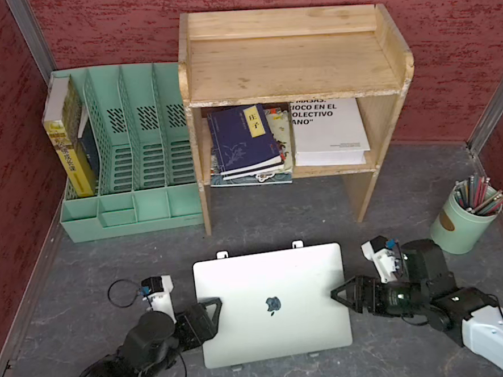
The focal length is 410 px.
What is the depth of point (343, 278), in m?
0.85
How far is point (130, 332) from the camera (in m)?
0.61
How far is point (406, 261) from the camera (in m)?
0.70
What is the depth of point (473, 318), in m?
0.58
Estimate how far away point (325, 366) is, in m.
0.84
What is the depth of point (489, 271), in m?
0.98
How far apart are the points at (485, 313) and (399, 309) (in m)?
0.16
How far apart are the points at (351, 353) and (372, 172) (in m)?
0.38
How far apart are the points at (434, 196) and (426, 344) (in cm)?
40.6
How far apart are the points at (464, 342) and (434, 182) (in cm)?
62.1
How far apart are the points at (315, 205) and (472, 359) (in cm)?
48.6
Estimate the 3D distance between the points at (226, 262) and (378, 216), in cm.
45.0
